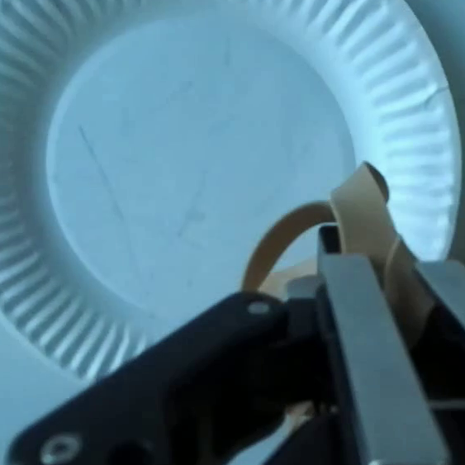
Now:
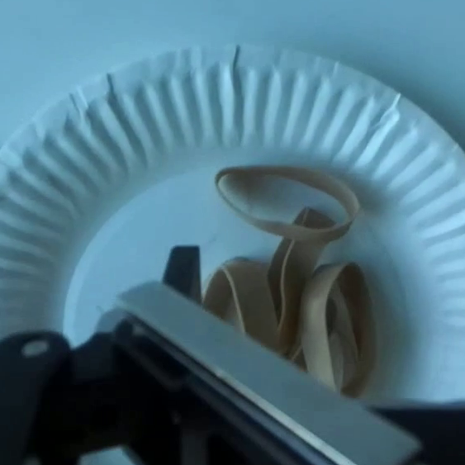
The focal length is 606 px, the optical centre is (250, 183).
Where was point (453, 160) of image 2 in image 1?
[415, 41]
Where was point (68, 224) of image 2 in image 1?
[63, 44]
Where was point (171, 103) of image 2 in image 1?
out of view
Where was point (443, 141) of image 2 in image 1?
[410, 21]
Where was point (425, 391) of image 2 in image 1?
hidden
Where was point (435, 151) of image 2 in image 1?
[401, 30]
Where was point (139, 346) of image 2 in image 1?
on the gripper
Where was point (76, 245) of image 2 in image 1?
[68, 66]
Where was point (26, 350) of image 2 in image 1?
on the gripper
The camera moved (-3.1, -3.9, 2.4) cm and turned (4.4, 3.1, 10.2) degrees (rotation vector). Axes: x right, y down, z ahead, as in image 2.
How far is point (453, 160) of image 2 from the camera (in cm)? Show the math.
Same point in image 1: (415, 41)
Lens distortion: small
Without the rotation = (415, 41) rotated by (-4.4, -3.1, -10.2) degrees = (355, 67)
Disparity in x = 355 - 453 = -98 px
Pixels from centre = 355 - 250 = 105 px
Depth = (focal length * move right - pixels from centre * move ahead) / disparity = (606 * (-3.1) - 105 * 2.4) / (-98) = (-1878.6 - 252) / (-98) = -2130.6 / (-98) = 21.7 cm
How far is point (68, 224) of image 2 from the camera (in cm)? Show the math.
Same point in image 1: (63, 44)
Lens distortion: small
Without the rotation = (63, 44) rotated by (-4.4, -3.1, -10.2) degrees = (11, 128)
Disparity in y = 128 - 224 = -96 px
Pixels from centre = 128 - 183 = -55 px
Depth = (focal length * move down - pixels from centre * move ahead) / disparity = (606 * (-3.9) - (-55) * 2.4) / (-96) = (-2363.4 - (-132)) / (-96) = -2231.4 / (-96) = 23.2 cm
